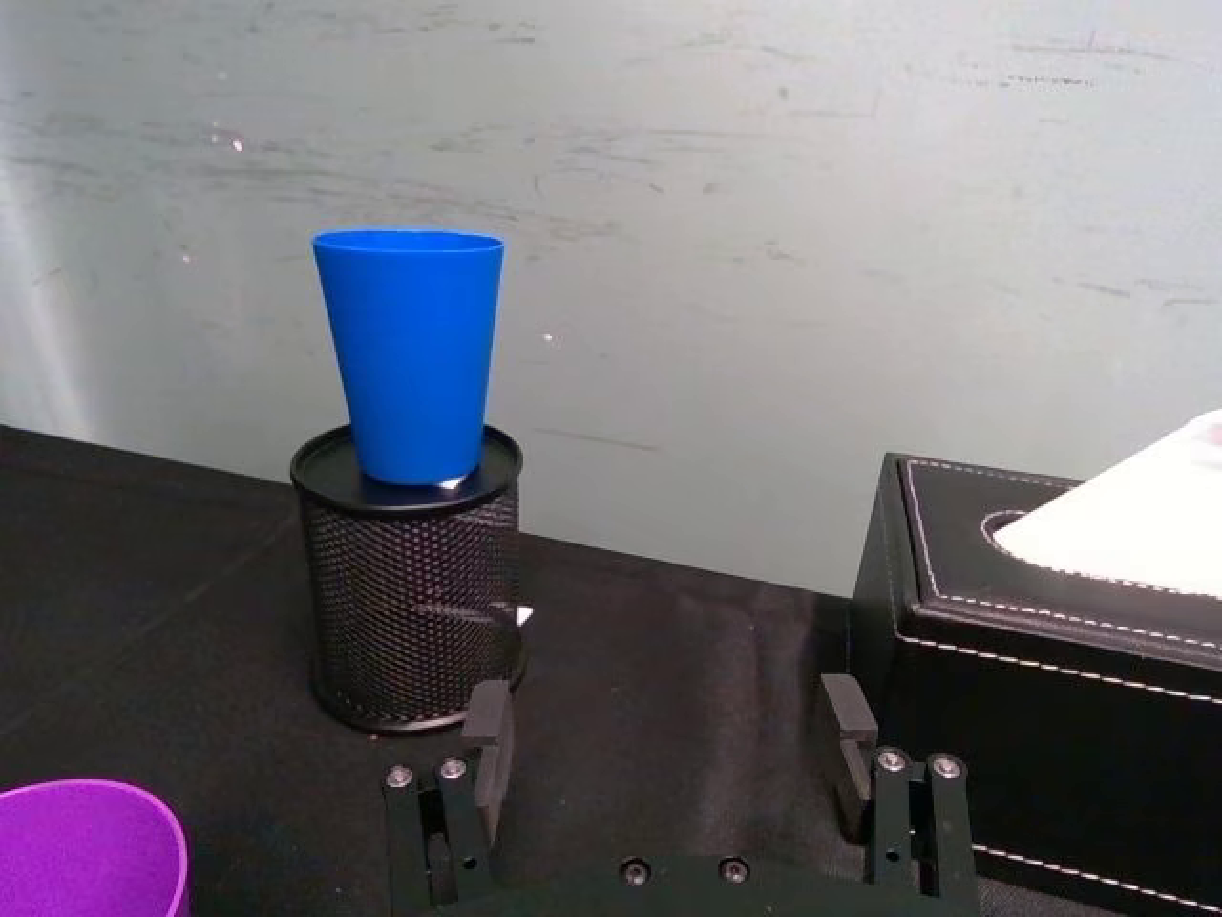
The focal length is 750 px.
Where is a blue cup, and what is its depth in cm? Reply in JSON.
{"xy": [411, 356], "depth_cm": 24.2}
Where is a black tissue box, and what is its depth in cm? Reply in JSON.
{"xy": [1032, 650], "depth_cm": 21.1}
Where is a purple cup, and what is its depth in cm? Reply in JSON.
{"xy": [88, 853], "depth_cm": 16.2}
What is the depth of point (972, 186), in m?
0.53
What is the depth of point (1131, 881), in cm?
22.9
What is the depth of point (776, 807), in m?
0.26
